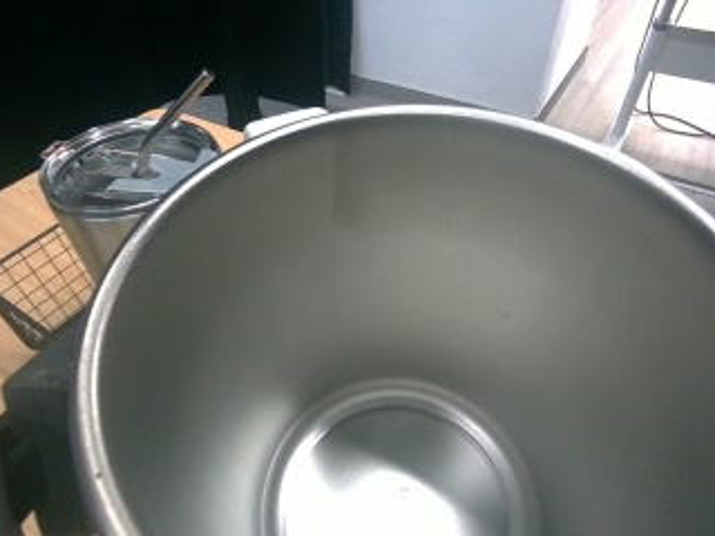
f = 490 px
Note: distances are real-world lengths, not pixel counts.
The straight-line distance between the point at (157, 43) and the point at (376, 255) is 136.2 cm.
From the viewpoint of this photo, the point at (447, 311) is 12.4 cm away.
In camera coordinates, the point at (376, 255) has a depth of 11.7 cm.
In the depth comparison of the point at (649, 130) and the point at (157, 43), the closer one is the point at (157, 43).
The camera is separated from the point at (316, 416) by 13.0 cm.
